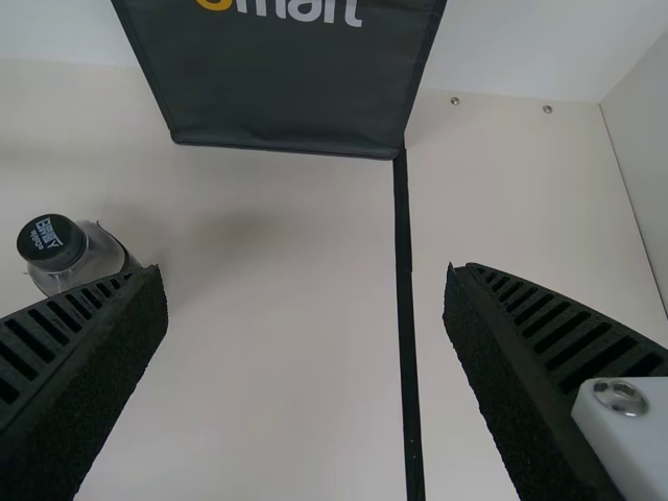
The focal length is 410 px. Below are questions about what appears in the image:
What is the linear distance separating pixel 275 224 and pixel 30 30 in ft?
1.383

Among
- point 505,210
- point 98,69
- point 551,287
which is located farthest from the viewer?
point 98,69

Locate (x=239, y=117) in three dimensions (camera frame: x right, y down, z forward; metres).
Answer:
(-0.114, -0.159, 0.489)

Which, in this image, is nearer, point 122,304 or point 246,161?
point 122,304

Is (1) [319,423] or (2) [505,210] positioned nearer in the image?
(1) [319,423]

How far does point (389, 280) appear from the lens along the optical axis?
46.8 centimetres

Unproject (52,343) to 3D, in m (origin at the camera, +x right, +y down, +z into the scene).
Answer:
(-0.055, 0.018, 0.079)

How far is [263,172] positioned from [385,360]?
0.272 m

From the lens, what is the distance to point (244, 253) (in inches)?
18.45

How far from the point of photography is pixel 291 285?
1.496 feet

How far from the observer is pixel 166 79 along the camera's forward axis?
43.3 cm

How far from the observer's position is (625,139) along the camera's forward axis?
22.18 inches

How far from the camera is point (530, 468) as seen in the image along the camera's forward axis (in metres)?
0.068

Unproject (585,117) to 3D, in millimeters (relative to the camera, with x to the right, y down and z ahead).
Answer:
(372, -198, 604)

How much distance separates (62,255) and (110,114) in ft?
1.094

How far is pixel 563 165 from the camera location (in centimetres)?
56.0

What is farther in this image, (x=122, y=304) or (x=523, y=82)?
(x=523, y=82)

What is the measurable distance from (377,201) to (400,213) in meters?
0.032

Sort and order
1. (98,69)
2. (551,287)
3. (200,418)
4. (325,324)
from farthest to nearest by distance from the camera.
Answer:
(98,69)
(551,287)
(325,324)
(200,418)

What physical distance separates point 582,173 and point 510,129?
0.114m

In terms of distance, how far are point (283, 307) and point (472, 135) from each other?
355 millimetres

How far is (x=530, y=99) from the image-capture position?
0.609 metres

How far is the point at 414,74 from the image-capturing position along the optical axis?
427 millimetres
